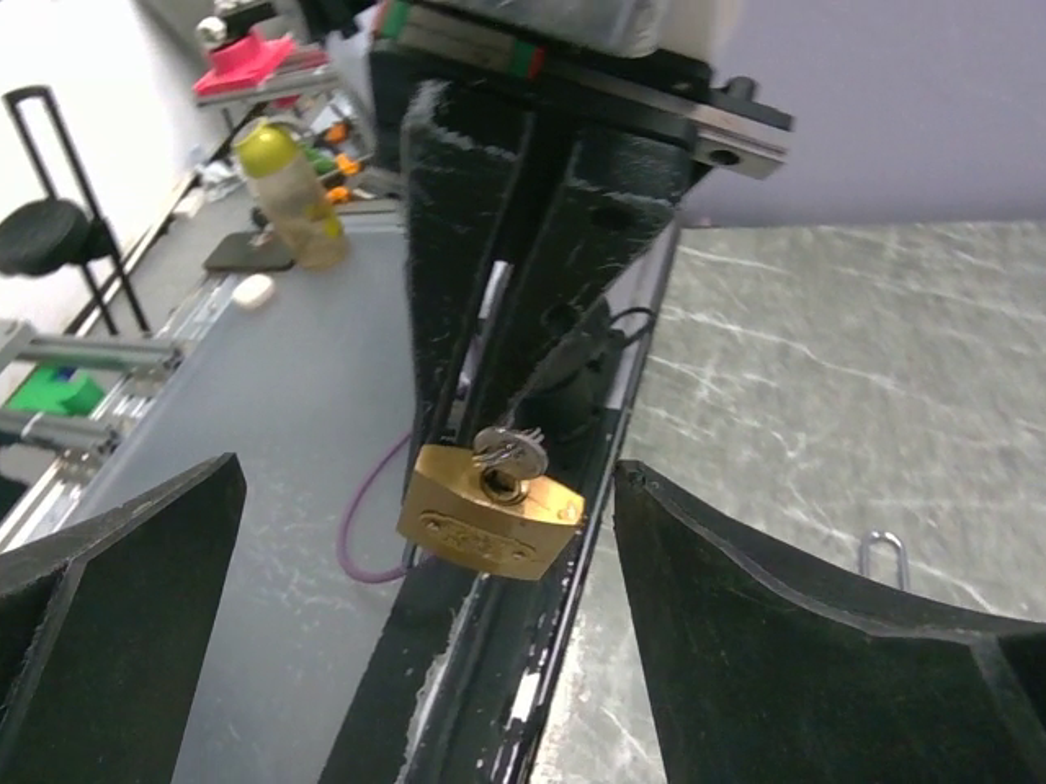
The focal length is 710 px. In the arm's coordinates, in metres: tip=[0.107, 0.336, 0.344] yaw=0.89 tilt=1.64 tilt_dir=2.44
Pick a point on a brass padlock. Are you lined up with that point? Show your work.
Brass padlock: pixel (496, 523)
Where the gripper would land if lowered straight down: (422, 478)
Offset right in the picture: about 0.013 m
Offset up in the picture: about -0.006 m
Picture right, in the arm's axes = (cos(yaw), sin(yaw)) = (cos(0.89), sin(0.89)) = (0.629, 0.777)
Picture up, in the arm's axes = (-sin(yaw), cos(yaw)) = (-0.777, 0.629)
Move = offset right * picture right + offset up * picture up = 0.013 * (0.629, 0.777) + (-0.006) * (-0.777, 0.629) = (0.013, 0.006) m
Target = tip + move = (0.107, 0.336) + (0.013, 0.006) = (0.120, 0.342) m
Distance to move = sqrt(0.013^2 + 0.006^2) = 0.014 m
Lined up (within 0.02 m)? 0.014 < 0.02, so yes
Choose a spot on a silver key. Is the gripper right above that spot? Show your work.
Silver key: pixel (510, 453)
Where the gripper would land if lowered straight down: (422, 478)
Offset right in the picture: about 0.018 m
Offset up in the picture: about 0.006 m
Picture right, in the arm's axes = (cos(yaw), sin(yaw)) = (cos(0.89), sin(0.89)) = (0.629, 0.777)
Picture up, in the arm's axes = (-sin(yaw), cos(yaw)) = (-0.777, 0.629)
Move = offset right * picture right + offset up * picture up = 0.018 * (0.629, 0.777) + 0.006 * (-0.777, 0.629) = (0.007, 0.018) m
Target = tip + move = (0.107, 0.336) + (0.007, 0.018) = (0.114, 0.354) m
Distance to move = sqrt(0.007^2 + 0.018^2) = 0.019 m
Lined up (within 0.02 m)? 0.019 < 0.02, so yes
